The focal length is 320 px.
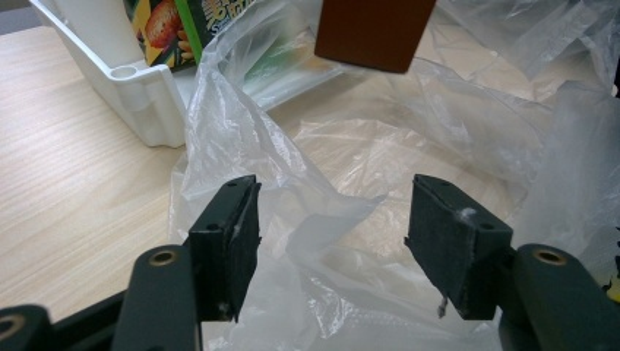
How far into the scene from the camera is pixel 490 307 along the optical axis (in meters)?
0.075

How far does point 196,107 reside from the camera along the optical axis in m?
0.146

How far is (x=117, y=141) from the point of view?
27.6 centimetres

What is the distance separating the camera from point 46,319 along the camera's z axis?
0.177 feet

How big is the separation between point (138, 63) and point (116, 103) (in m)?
0.132

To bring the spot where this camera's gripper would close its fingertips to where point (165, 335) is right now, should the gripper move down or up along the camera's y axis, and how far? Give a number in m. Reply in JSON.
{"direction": "down", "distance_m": 0.017}

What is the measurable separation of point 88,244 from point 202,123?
5.39 inches

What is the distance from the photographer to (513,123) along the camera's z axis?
239mm

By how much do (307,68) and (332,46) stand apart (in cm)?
16.7

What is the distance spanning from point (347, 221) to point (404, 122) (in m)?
0.196

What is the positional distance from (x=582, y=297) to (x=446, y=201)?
0.035 meters

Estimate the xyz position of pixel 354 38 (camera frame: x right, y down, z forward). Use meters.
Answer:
(0.020, -0.063, 0.145)

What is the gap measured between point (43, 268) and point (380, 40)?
238mm

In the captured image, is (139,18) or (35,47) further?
(35,47)

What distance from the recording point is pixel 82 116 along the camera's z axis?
0.296m

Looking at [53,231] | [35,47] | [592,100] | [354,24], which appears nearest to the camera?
[354,24]

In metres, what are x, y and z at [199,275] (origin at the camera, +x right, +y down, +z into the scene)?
(-0.024, 0.022, 0.070)

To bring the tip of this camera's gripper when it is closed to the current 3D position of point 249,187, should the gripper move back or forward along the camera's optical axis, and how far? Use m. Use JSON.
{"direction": "back", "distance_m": 0.023}

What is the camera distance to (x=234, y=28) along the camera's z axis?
0.591 ft

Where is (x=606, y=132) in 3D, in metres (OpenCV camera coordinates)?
(0.150, -0.022, 0.159)

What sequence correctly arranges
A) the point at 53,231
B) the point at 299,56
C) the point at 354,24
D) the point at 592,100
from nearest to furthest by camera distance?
the point at 354,24
the point at 592,100
the point at 53,231
the point at 299,56

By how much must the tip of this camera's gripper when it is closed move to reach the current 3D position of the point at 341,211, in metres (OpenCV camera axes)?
(0.004, 0.008, 0.026)

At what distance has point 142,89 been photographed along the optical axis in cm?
21.0

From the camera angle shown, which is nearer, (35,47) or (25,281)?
(25,281)

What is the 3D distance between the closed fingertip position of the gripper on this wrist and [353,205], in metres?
0.031

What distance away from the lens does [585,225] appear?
153 millimetres

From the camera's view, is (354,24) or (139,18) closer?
(354,24)
